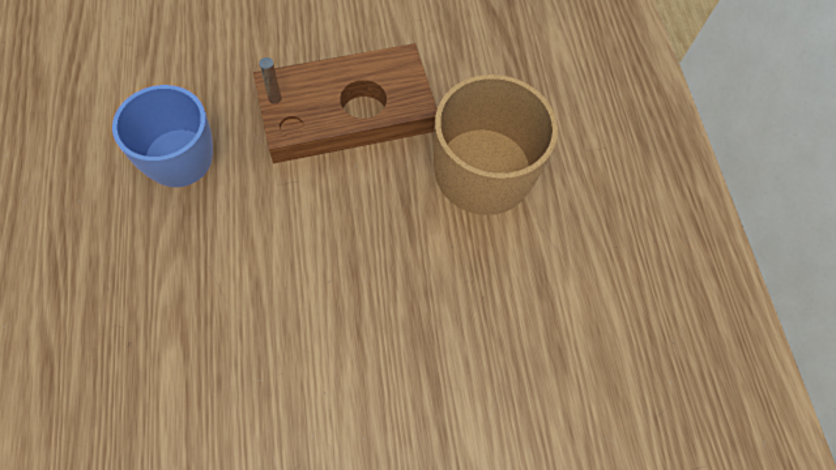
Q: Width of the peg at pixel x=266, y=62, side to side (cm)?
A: 1
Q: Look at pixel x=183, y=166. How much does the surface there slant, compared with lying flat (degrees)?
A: 86
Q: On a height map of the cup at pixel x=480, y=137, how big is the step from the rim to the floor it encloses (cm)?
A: 6
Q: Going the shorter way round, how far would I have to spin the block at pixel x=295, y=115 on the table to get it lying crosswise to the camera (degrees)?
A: 15
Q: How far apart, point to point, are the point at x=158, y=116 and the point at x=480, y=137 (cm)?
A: 26
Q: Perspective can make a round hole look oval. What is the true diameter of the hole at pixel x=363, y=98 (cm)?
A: 4
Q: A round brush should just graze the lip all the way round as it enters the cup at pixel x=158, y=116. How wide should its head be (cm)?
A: 6
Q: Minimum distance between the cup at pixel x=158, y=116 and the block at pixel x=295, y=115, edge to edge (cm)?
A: 4
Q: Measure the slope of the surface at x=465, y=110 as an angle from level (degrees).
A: 87
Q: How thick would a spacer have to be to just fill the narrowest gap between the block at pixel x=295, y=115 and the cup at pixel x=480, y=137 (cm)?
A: 1
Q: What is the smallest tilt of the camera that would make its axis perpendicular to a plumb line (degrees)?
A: 65
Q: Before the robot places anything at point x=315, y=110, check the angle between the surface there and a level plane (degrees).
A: 0
